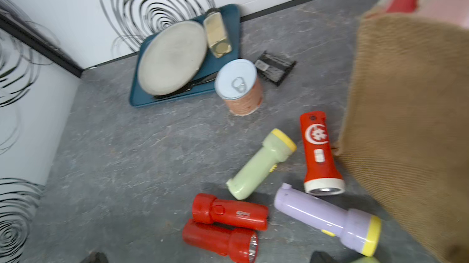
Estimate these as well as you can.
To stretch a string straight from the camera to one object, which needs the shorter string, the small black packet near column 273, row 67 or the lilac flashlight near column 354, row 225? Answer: The lilac flashlight.
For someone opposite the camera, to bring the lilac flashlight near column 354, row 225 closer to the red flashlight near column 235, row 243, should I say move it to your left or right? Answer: Right.
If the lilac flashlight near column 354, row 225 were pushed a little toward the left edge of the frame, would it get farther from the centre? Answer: No.
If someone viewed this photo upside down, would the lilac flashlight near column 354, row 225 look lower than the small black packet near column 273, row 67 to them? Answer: No.
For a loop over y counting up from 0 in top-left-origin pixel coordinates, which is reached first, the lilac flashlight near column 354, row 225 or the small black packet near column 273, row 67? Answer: The small black packet.
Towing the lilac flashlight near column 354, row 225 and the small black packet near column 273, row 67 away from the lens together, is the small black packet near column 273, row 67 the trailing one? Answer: No.
